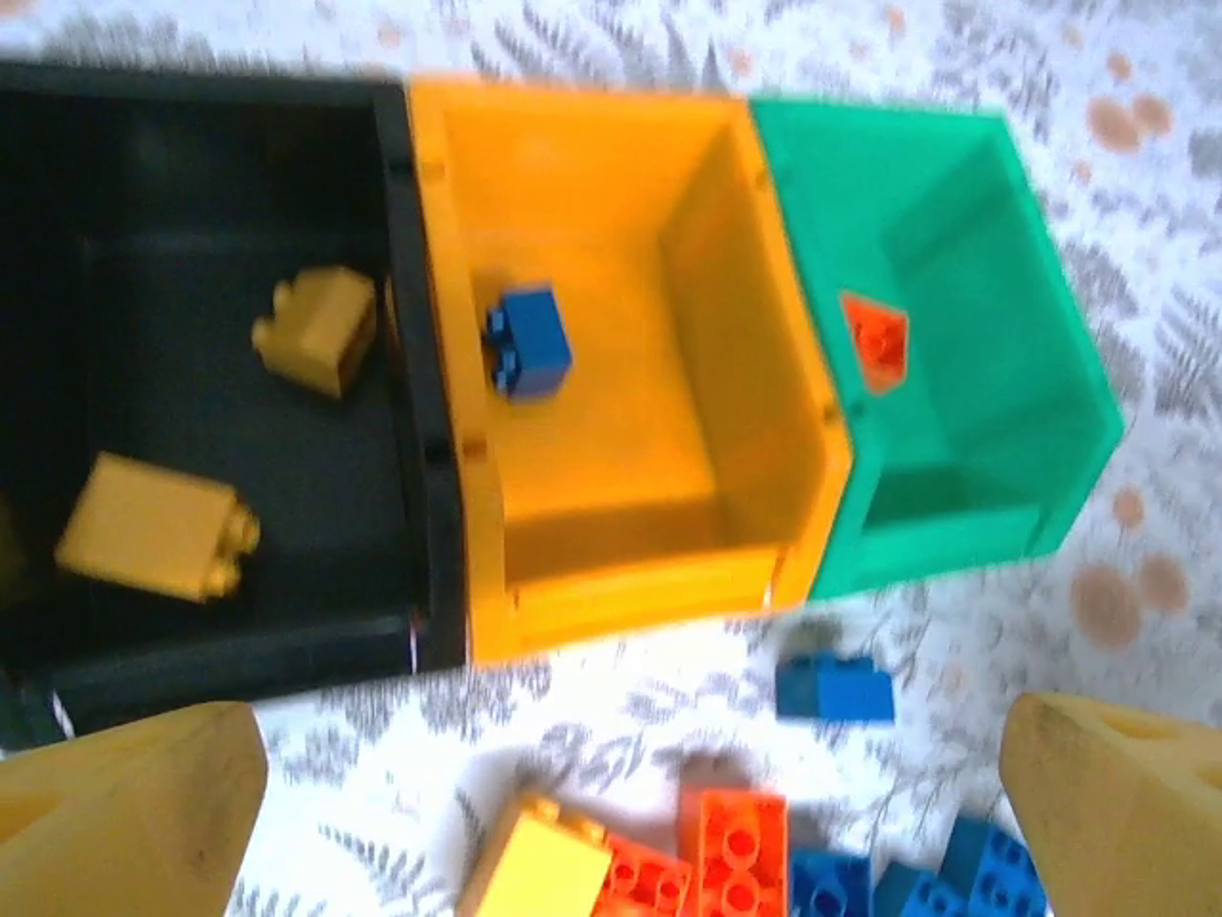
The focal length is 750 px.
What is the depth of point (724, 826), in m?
0.248
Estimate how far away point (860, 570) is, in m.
0.268
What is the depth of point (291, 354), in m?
0.248
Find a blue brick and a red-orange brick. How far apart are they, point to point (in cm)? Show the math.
Blue brick: at (526, 344), depth ~ 26.1 cm
Red-orange brick: at (875, 329), depth ~ 32.3 cm
Offset across the image ~ 14.5 cm
Depth offset = 32.3 - 26.1 = 6.2 cm
Total distance = sqrt(offset across the image**2 + depth offset**2) = sqrt(14.5**2 + 6.2**2) = 15.8 cm
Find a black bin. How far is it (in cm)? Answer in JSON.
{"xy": [191, 230], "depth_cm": 26.5}
